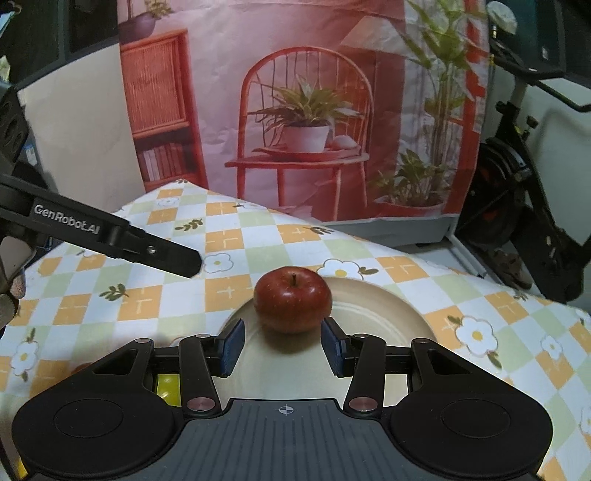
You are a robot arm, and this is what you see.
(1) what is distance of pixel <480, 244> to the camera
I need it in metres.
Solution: Approx. 1.039m.
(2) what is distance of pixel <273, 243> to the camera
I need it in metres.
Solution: Approx. 0.388m.
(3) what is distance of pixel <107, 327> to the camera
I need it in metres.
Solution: Approx. 0.263m.
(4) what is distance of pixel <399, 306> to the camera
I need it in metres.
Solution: Approx. 0.252m.
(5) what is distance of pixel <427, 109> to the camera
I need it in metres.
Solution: Approx. 0.760m.
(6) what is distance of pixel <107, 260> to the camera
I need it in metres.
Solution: Approx. 0.362m.
